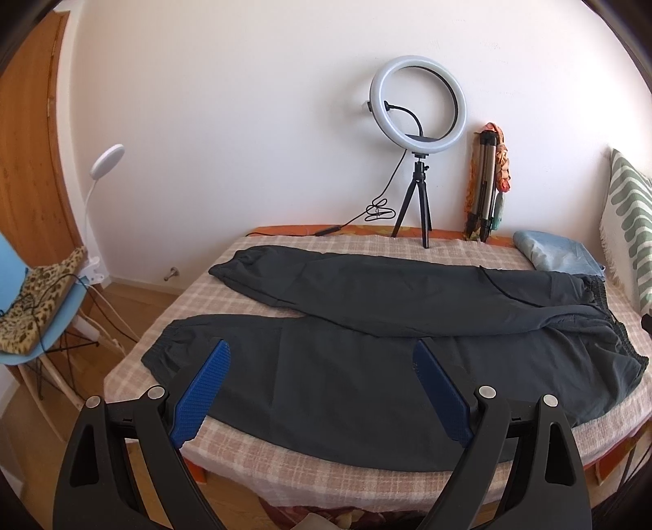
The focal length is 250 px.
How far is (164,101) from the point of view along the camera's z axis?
584 mm

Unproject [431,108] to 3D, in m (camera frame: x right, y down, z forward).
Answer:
(0.274, -0.404, 0.485)

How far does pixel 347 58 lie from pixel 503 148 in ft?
1.473

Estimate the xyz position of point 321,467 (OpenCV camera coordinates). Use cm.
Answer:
(0.0, 19.6, 19.3)

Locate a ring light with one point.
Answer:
(418, 106)

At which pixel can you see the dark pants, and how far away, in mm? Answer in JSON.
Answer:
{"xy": [367, 322], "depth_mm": 348}

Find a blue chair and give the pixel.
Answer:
[9,277]

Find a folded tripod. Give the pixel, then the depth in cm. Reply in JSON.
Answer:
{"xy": [485, 184], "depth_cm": 51.0}

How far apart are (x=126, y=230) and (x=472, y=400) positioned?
52.94 inches

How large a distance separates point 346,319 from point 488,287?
0.280m

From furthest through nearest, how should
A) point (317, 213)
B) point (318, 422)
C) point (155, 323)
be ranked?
1. point (317, 213)
2. point (155, 323)
3. point (318, 422)

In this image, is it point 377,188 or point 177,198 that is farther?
point 177,198

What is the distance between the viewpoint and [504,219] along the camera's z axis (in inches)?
23.33

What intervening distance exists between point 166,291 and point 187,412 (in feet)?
4.125

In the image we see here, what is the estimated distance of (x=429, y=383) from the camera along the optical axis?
85 millimetres

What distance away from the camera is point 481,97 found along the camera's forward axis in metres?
0.431

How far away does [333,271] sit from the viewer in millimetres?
481

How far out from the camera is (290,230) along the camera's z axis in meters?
0.726

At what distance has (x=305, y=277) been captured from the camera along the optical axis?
0.470 metres

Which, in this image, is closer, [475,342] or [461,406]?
[461,406]

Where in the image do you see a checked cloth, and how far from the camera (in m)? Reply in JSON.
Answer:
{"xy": [261, 453], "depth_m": 0.208}

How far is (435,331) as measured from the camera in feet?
1.043
